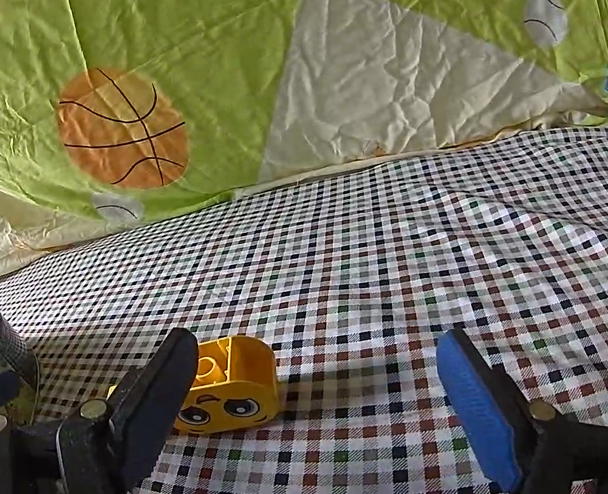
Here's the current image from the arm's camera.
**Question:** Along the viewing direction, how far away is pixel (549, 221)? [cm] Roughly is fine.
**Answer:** Around 23 cm

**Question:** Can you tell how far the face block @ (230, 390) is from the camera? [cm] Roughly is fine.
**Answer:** Around 16 cm

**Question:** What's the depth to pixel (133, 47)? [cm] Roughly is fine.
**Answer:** Around 31 cm

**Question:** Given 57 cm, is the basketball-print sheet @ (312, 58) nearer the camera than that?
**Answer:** Yes

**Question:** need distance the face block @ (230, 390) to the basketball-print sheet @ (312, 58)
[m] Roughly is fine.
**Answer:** Around 0.30 m

